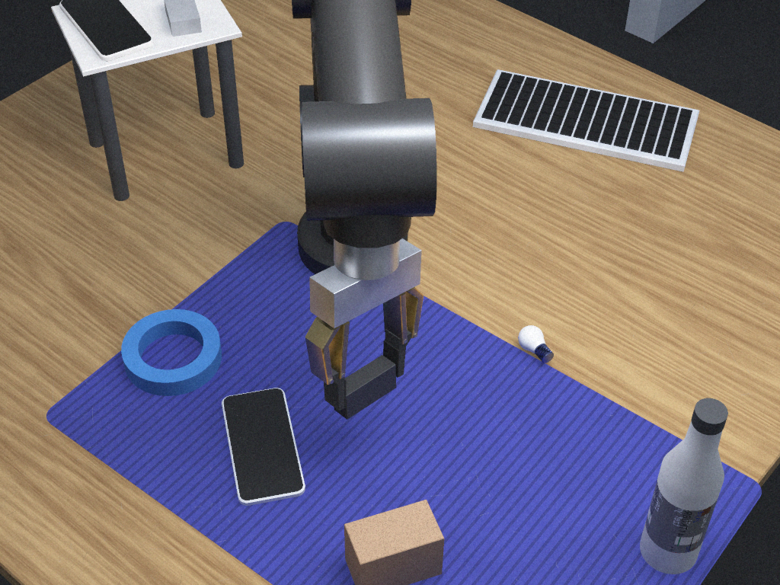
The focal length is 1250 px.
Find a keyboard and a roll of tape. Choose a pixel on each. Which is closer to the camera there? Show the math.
Keyboard: pixel (588, 119), depth ≈ 177.6 cm
Roll of tape: pixel (175, 377), depth ≈ 143.3 cm
Compare the depths: 143.3 < 177.6
Closer: roll of tape
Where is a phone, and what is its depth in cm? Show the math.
Position in the image: (262, 446)
Opposite edges: (230, 452), (295, 440)
Size in pixels = √((295 − 230)² + (452 − 440)²) = 66 px
Actual size ≈ 7.3 cm
Distance = focal length × actual size / size in pixels = 1250 × 7.3 / 66 = 138.3 cm
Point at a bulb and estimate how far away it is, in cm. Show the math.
Position in the image: (535, 343)
Opposite edges: (522, 329), (551, 359)
Size in pixels = √((551 − 522)² + (359 − 329)²) = 42 px
Actual size ≈ 5.0 cm
Distance = focal length × actual size / size in pixels = 1250 × 5.0 / 42 = 148.8 cm
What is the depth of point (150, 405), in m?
1.44
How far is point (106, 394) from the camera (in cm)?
144.5
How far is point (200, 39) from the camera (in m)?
1.56
